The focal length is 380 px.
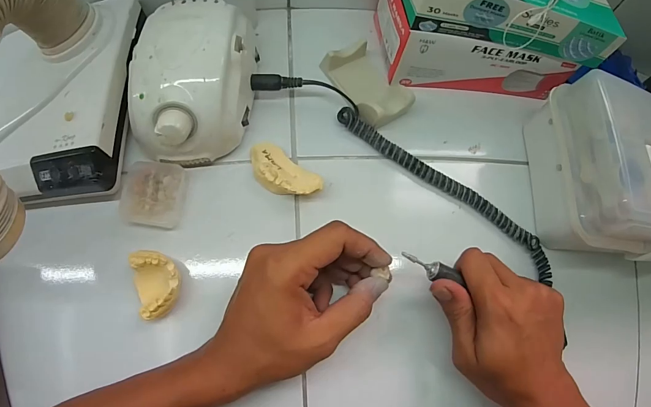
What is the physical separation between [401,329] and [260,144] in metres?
0.199

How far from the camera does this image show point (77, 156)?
0.258 m

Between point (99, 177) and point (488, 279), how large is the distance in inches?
12.40

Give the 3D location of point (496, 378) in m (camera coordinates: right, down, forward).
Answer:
(0.127, 0.122, 0.231)

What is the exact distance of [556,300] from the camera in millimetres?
252

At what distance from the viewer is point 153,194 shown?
0.308m

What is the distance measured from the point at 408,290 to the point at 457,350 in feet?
0.241

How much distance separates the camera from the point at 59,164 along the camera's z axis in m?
0.258

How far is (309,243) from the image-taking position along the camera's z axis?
239 mm

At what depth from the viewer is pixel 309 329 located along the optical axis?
0.763 ft

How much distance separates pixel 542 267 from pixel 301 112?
0.898ft

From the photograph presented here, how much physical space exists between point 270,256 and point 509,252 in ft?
0.752

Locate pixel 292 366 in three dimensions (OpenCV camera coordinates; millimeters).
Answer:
(-21, 106, 229)

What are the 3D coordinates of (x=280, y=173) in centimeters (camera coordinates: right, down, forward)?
(-3.7, -2.5, 31.5)

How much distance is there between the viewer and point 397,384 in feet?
0.944

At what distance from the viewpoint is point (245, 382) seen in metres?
0.229

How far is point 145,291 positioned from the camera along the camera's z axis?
285 millimetres
